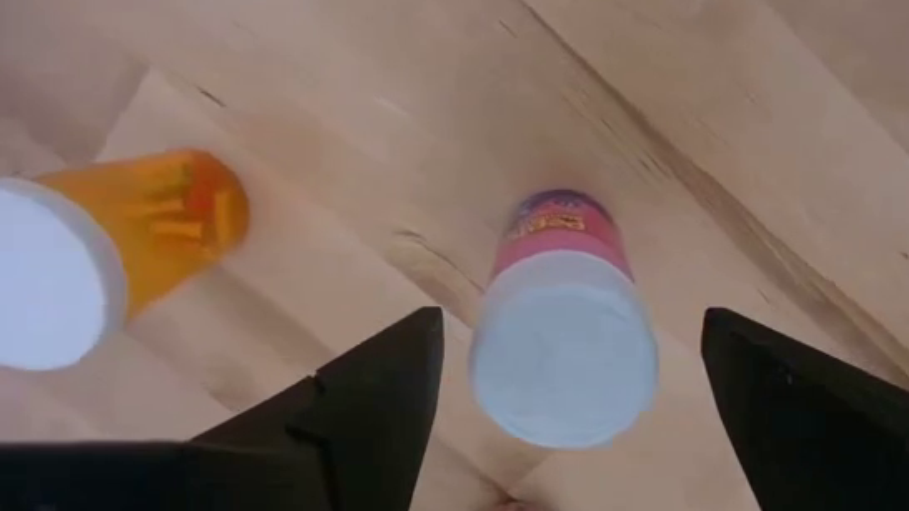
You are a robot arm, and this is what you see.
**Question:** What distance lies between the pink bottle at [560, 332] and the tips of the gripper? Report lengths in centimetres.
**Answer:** approximately 0.8 centimetres

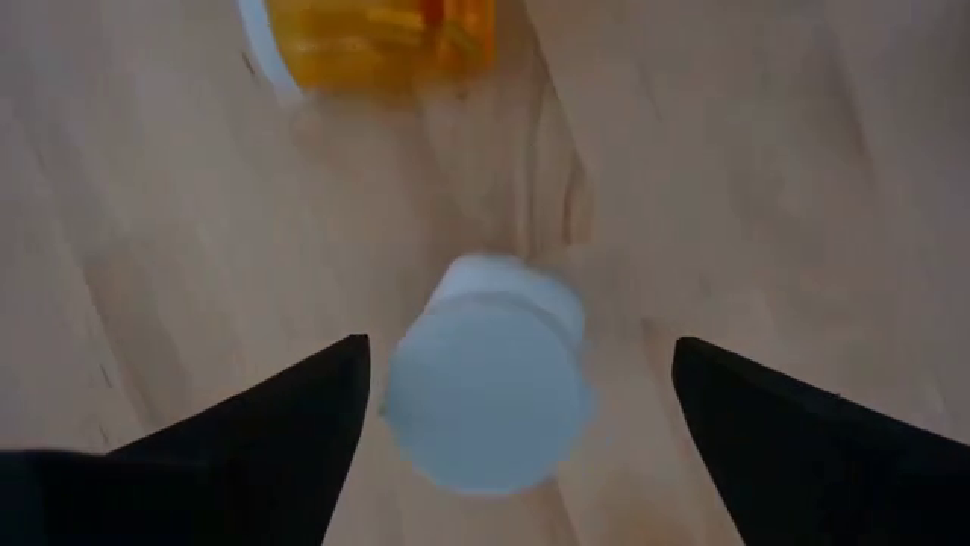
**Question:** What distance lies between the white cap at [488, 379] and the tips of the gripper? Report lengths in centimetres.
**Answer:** approximately 1.9 centimetres

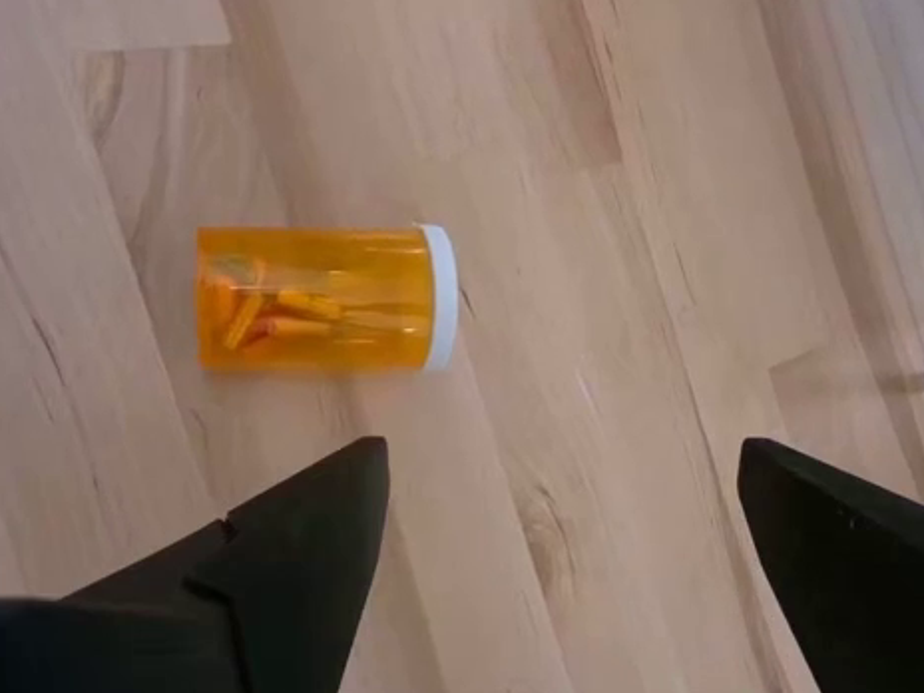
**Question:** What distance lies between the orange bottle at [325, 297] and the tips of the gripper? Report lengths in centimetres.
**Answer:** approximately 10.0 centimetres

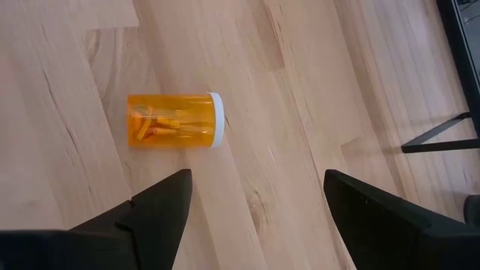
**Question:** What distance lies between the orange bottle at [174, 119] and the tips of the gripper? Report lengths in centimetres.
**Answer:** approximately 9.9 centimetres

